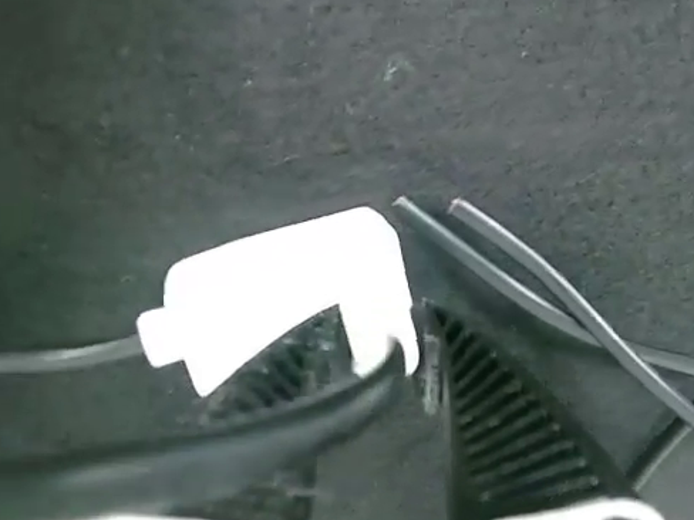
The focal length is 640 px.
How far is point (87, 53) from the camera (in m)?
0.115
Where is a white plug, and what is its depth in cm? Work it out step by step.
Pixel: (282, 280)
Edge pixels: (140, 317), (409, 288)
Size in pixels = sqrt((409 - 140)**2 + (317 - 288)**2) = 271 px
True size ~ 5.5 cm
Distance from the camera = focal length * true size / size in pixels = 640 * 5.5 / 271 = 13.0 cm
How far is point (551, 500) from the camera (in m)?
0.086
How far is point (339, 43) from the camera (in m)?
0.122
